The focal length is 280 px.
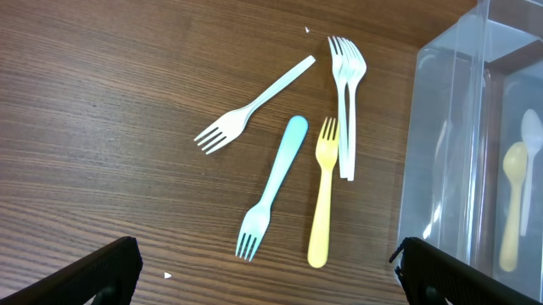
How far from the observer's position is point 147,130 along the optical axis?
272 millimetres

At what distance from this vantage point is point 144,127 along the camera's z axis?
0.272 m

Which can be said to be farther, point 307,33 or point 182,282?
point 307,33

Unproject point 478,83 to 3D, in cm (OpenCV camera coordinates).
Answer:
(18.3, -6.2, 24.1)

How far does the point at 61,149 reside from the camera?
10.03 inches

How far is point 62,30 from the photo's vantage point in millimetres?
267

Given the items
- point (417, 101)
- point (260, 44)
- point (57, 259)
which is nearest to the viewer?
point (57, 259)

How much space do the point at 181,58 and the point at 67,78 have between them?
11.0 cm

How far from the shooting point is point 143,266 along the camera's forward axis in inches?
10.16

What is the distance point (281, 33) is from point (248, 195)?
186 mm

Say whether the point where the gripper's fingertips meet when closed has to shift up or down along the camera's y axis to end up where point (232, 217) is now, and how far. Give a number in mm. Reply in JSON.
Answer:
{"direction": "down", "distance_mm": 32}

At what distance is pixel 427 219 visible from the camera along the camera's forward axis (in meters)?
0.281

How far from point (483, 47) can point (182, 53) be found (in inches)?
11.32

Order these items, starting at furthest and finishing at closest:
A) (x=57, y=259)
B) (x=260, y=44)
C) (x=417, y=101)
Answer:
(x=417, y=101), (x=260, y=44), (x=57, y=259)

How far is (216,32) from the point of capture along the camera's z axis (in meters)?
0.299

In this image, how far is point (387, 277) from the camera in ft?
1.006

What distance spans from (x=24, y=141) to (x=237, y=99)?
0.201 metres

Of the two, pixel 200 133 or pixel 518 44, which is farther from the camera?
pixel 518 44

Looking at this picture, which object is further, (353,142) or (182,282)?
(353,142)

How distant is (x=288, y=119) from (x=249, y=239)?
13.4 centimetres

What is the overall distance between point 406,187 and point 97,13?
0.384 m

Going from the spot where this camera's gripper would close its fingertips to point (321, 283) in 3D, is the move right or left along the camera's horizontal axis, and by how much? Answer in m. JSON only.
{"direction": "right", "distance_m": 0.054}

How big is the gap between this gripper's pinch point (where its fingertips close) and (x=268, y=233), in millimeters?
197

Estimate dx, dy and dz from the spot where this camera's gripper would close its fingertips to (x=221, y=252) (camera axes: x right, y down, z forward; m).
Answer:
(-0.050, 0.066, 0.178)

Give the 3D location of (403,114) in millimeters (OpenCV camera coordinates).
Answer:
(161, -47, 336)

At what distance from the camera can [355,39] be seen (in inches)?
13.12

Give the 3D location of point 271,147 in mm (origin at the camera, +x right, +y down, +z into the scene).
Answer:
(0, -6, 296)
